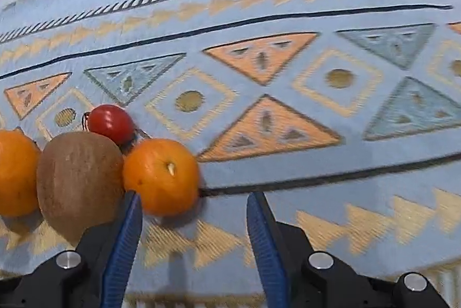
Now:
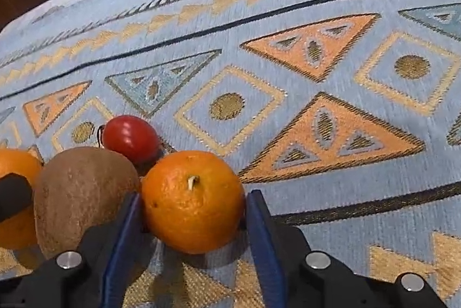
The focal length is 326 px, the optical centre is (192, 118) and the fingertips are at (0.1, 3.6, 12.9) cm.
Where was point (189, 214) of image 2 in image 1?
[166, 190]
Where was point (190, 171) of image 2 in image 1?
[165, 157]
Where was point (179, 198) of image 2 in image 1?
[159, 178]
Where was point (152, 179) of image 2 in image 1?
[136, 162]
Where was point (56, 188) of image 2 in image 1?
[61, 163]
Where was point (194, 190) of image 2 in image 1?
[173, 175]
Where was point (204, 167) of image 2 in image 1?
[174, 147]
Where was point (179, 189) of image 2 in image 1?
[158, 171]
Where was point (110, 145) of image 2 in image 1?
[95, 129]
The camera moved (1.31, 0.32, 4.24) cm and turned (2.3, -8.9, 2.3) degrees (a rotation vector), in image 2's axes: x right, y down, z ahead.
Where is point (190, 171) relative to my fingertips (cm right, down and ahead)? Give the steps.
Match in image 1: (165, 157)
Lens distortion: small
With the camera's turn undone = (165, 157) rotated by (-2.3, 8.9, -2.3) degrees = (218, 170)
Parallax in x = 218 - 190 = 28 px
Pixels from centre = 218 - 192 = 26 px
Depth = (focal length * move right - pixels from centre * move ahead) / parallax = (326 * 1.31 - 26 * 4.24) / 28 = (427.06 - 110.24) / 28 = 316.82 / 28 = 11.3 cm
Right of the camera = (x - centre x) * depth / focal length = (190 - 192) * 11.3 / 326 = -0.1 cm
Down from the camera = (y - centre y) * depth / focal length = (171 - 118) * 11.3 / 326 = 1.8 cm
Offset = (right, down, depth) - fingertips = (-0.1, 1.8, 11.3) - (0.1, 3.6, 12.9) = (-0.2, -1.8, -1.6) cm
Would the fingertips close on that exact spot? no
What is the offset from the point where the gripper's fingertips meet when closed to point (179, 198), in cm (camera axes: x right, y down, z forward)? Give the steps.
Match in image 1: (159, 178)
Lens distortion: small
With the camera's turn undone = (159, 178) rotated by (-2.3, 8.9, -2.3) degrees = (212, 192)
Parallax in x = 212 - 179 = 33 px
Pixels from centre = 212 - 192 = 20 px
Depth = (focal length * move right - pixels from centre * move ahead) / parallax = (326 * 1.31 - 20 * 4.24) / 33 = (427.06 - 84.8) / 33 = 342.26 / 33 = 10.4 cm
Right of the camera = (x - centre x) * depth / focal length = (179 - 192) * 10.4 / 326 = -0.4 cm
Down from the camera = (y - centre y) * depth / focal length = (198 - 118) * 10.4 / 326 = 2.6 cm
Offset = (right, down, depth) - fingertips = (-0.4, 2.6, 10.4) - (0.1, 3.6, 12.9) = (-0.5, -1.0, -2.5) cm
Would the fingertips close on that exact spot? maybe
